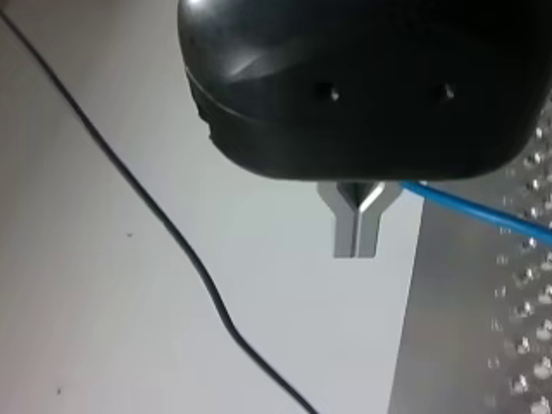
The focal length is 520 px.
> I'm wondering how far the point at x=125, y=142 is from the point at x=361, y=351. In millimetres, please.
294
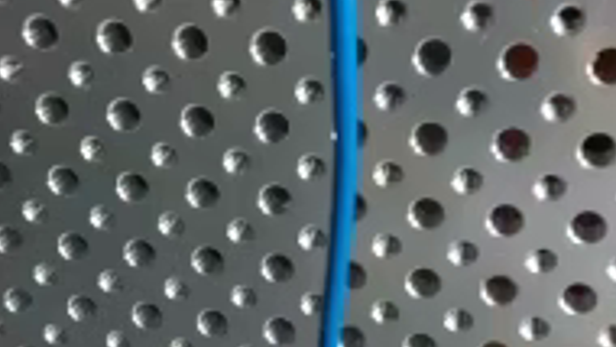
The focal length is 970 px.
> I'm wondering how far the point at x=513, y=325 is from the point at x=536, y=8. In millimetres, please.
83
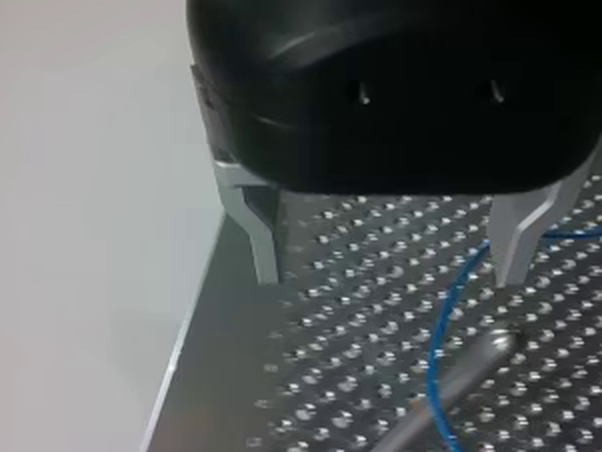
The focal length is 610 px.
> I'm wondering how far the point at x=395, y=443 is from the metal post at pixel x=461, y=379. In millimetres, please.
73
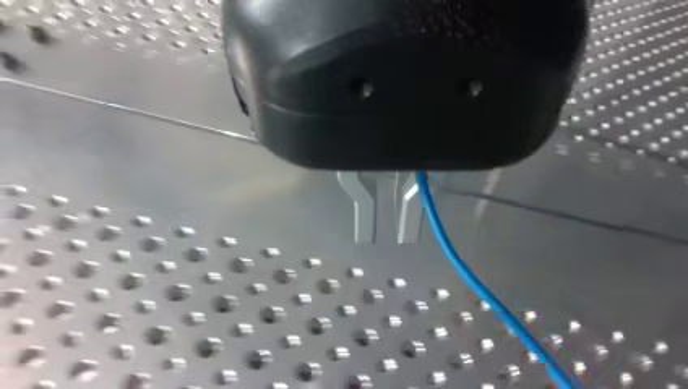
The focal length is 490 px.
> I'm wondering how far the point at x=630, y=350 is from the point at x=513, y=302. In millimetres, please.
53
